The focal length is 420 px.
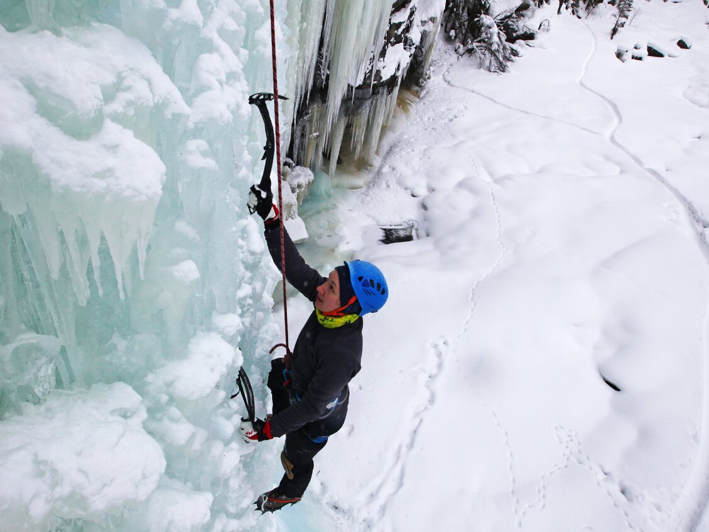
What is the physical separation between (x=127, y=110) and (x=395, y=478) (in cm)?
328

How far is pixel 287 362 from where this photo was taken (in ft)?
7.89

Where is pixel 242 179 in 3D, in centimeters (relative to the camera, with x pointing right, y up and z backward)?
(-57, 44, -211)

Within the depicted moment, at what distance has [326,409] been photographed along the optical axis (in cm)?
210

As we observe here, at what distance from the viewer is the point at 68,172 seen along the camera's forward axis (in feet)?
3.44

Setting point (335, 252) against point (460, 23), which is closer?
point (335, 252)

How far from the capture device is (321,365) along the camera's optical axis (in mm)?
1905

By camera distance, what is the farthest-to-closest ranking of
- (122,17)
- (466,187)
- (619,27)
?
(619,27) > (466,187) > (122,17)

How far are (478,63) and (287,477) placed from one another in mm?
10869

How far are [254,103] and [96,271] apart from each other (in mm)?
1115

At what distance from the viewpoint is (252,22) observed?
2076mm

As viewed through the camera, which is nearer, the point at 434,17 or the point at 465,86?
the point at 434,17

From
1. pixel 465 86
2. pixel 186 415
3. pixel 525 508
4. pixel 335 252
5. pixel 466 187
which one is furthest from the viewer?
pixel 465 86

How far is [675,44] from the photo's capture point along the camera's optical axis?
43.6ft

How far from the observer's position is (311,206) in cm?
660

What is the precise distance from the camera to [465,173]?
7420 millimetres

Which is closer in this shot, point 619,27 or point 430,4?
point 430,4

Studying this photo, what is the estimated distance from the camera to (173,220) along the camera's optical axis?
5.28ft

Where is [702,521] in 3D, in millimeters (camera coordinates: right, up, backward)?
(2856, -2099, -3396)

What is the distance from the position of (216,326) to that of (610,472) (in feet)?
12.0

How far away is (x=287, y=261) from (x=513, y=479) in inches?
112

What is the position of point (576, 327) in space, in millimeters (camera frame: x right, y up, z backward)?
(2600, -721, -4849)

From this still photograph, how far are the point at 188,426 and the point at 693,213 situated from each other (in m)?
7.86
